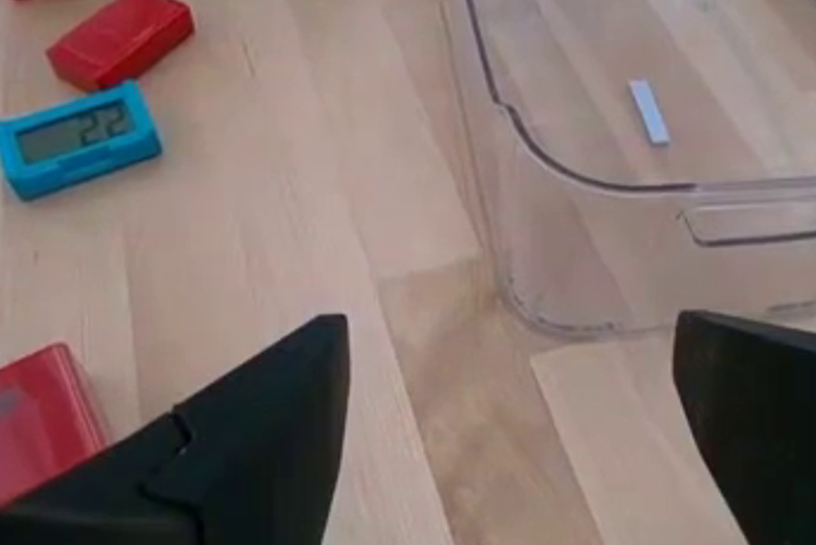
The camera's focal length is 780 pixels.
Q1. how much to nudge the hand left or right for the blue clock
(in mm)
A1. 171 millimeters to the left

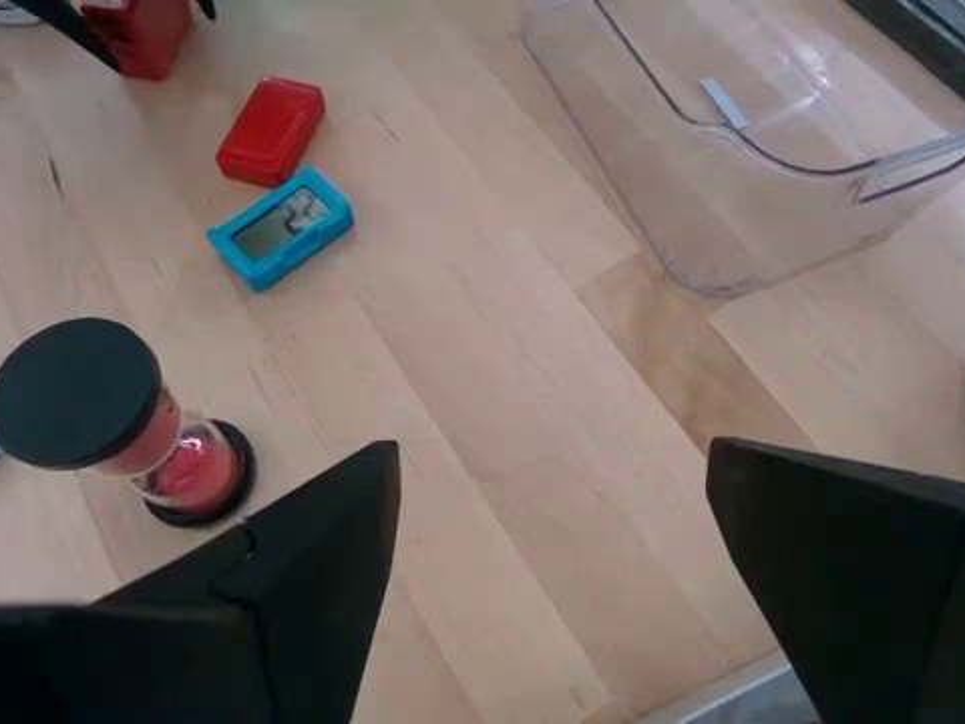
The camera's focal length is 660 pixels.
Q2. how much to nudge the hand left or right for the hourglass seen at (113, 425)
(in mm)
A2. 122 millimeters to the left

